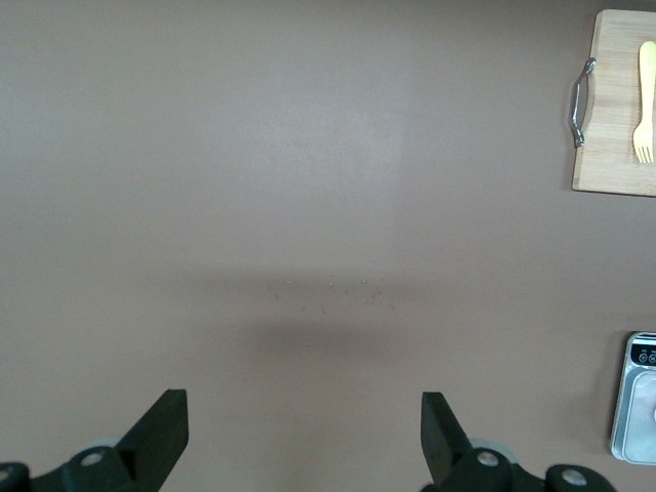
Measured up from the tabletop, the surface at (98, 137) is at 0 in.
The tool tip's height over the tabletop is 16 in.
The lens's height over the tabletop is 22 in.
